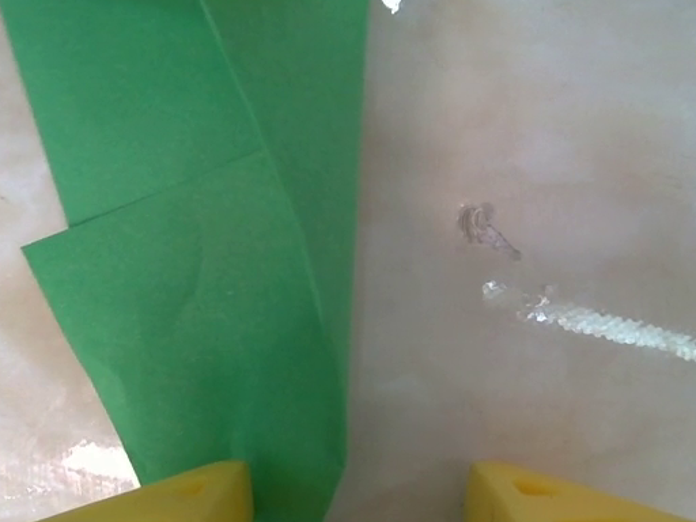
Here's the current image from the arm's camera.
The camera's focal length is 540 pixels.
The left/right displacement of the layered green sheet near (196, 80) relative to the tool tip is 3 cm left.
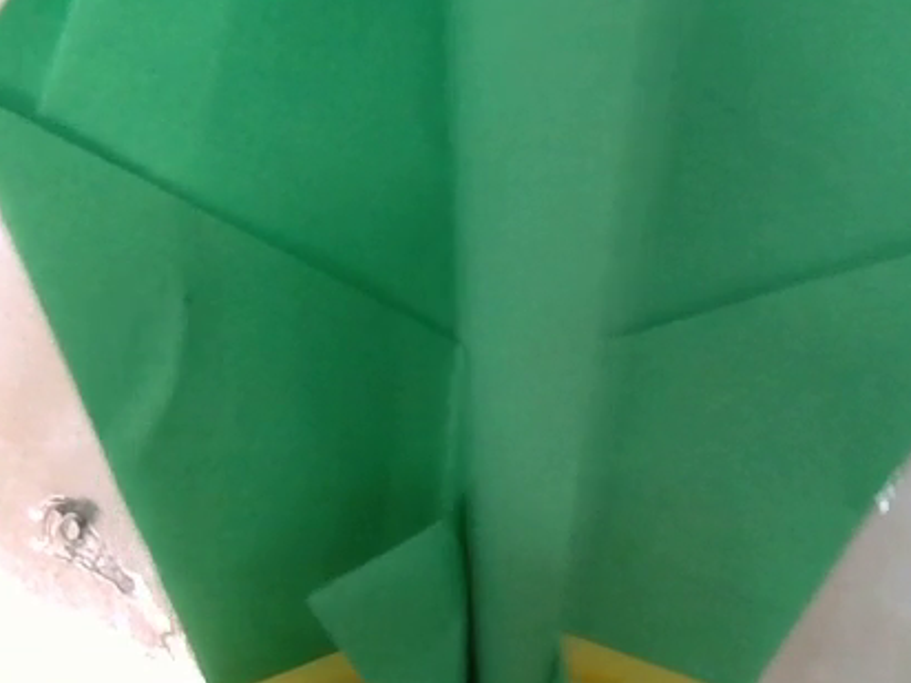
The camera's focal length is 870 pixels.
The left/right displacement of the green paper near (576, 180) relative to the tool tip is 1 cm right.
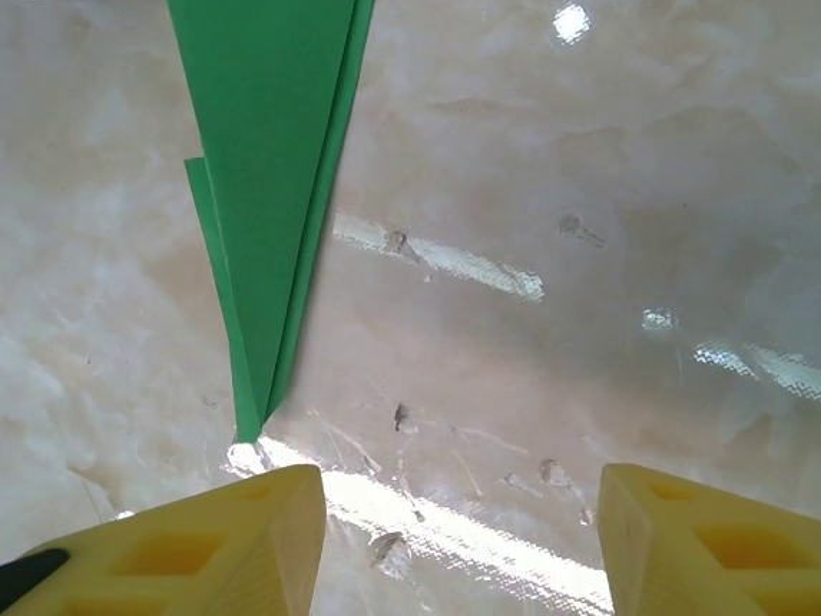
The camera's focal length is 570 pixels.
The left/right displacement of the layered green sheet near (268, 6) relative to the tool tip is 6 cm left.
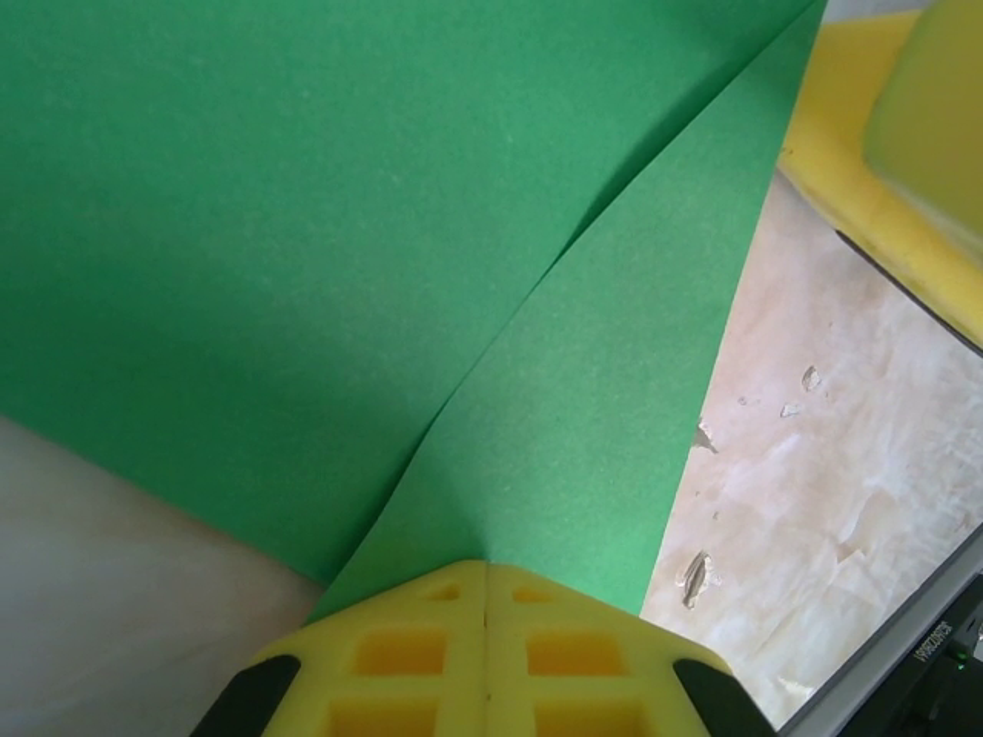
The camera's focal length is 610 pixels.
The left/right displacement of the green sheet near (281, 214) relative to the tool tip is 2 cm left.
